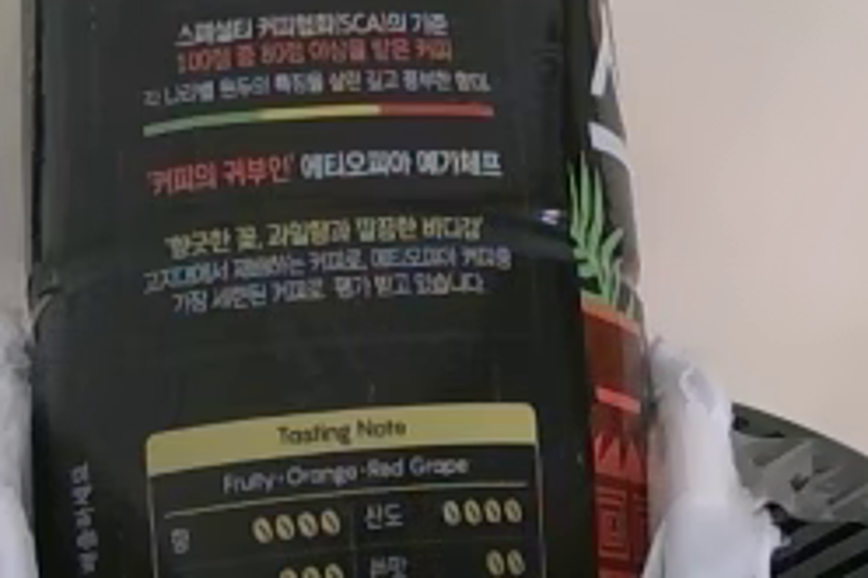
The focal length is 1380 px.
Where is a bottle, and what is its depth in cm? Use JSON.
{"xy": [341, 352], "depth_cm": 10.5}
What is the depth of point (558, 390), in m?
0.109
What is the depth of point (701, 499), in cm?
9.8
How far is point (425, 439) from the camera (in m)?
0.105
